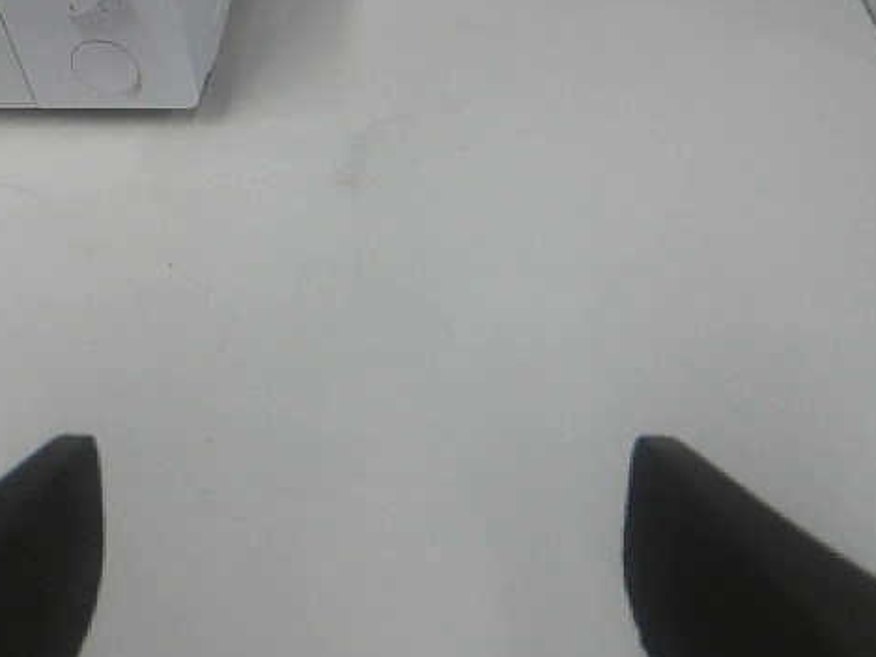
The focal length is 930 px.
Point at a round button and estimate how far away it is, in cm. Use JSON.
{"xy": [105, 66], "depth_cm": 50.5}
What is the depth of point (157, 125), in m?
0.54
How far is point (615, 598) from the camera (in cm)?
35.2
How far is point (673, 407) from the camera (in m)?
0.41
